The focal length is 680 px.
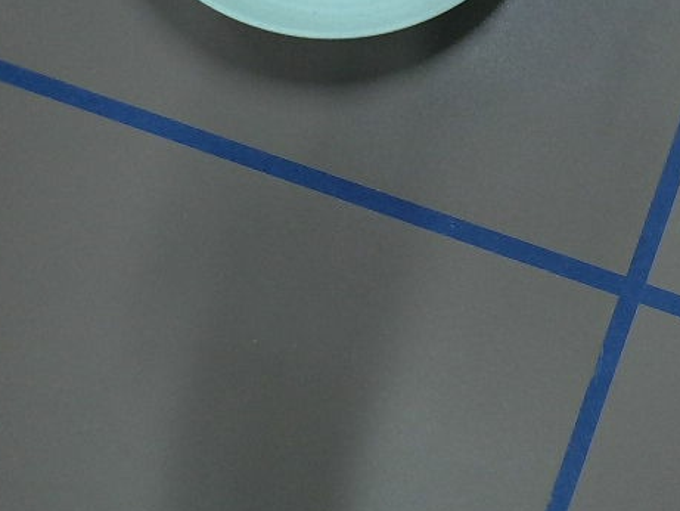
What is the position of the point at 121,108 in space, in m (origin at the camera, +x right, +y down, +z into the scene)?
(-0.109, -0.074, 0.346)

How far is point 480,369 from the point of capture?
1.094 feet

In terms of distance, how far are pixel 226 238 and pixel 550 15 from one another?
0.20 m

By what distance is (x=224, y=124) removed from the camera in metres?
0.34

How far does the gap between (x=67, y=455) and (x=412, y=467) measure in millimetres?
172

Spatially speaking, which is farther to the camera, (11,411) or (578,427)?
(11,411)

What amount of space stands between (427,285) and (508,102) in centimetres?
9.9

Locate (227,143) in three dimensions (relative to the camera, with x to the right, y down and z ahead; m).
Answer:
(-0.056, -0.056, 0.342)

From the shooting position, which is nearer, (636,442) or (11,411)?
(636,442)

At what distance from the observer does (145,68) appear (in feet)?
1.13

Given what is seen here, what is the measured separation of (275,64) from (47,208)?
0.445 feet

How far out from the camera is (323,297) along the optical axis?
34.0 centimetres

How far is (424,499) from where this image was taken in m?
0.34

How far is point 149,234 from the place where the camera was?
0.35m

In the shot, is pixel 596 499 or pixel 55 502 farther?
pixel 55 502

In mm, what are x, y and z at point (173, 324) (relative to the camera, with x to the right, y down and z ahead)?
(-83, 34, 346)

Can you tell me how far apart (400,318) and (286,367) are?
6.1cm

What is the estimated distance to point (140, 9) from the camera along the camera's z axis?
34.5 cm

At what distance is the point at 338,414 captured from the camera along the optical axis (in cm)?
34.0

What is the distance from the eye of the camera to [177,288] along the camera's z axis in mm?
346

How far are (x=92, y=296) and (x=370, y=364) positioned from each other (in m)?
0.14
